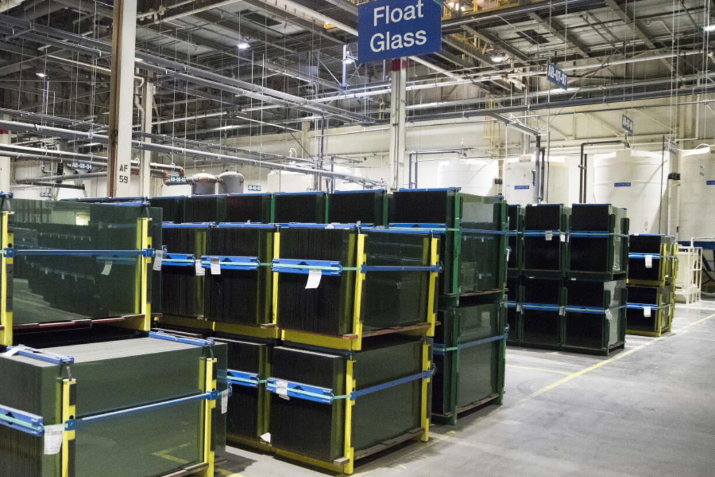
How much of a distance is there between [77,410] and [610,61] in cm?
1864

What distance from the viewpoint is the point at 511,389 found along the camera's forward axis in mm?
8125

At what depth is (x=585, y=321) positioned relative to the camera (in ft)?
34.7

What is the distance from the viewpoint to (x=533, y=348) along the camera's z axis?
11000mm

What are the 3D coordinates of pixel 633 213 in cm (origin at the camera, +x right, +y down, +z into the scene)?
(773, -70, 1689)

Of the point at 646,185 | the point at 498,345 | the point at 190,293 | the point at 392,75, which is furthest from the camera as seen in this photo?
the point at 646,185

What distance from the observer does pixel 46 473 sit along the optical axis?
352cm

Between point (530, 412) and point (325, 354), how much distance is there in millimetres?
3240

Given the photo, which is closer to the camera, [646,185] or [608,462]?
[608,462]

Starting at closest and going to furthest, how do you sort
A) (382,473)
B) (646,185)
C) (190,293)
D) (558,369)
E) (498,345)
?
(382,473) < (190,293) < (498,345) < (558,369) < (646,185)

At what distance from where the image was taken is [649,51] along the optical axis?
1766 cm

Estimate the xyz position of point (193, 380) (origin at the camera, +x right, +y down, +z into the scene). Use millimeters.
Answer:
(-1201, 1045, 4430)

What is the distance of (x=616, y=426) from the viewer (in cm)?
657

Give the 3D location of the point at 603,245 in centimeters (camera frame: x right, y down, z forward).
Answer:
(422, 12, 1032)

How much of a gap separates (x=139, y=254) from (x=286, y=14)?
1092 cm

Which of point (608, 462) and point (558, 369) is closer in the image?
point (608, 462)

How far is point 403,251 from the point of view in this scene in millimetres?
5645

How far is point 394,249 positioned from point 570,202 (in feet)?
56.8

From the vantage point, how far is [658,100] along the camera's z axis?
65.1 feet

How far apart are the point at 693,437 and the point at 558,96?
1584 centimetres

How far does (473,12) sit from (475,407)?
9.04 metres

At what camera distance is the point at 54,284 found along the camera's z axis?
433 centimetres
